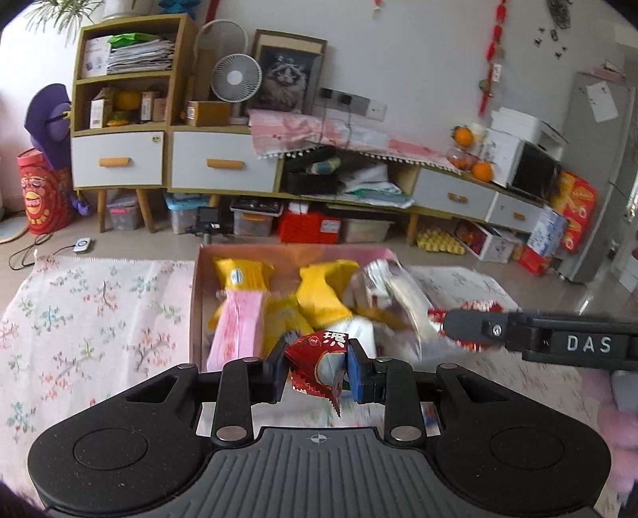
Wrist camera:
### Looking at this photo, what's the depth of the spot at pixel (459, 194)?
approximately 1.184 m

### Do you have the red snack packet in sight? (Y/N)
Y

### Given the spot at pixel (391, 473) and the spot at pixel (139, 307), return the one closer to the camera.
the spot at pixel (391, 473)

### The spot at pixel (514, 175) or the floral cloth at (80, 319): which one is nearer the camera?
the floral cloth at (80, 319)

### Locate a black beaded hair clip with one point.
not in the image

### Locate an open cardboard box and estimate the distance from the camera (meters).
(195, 302), 0.255 m

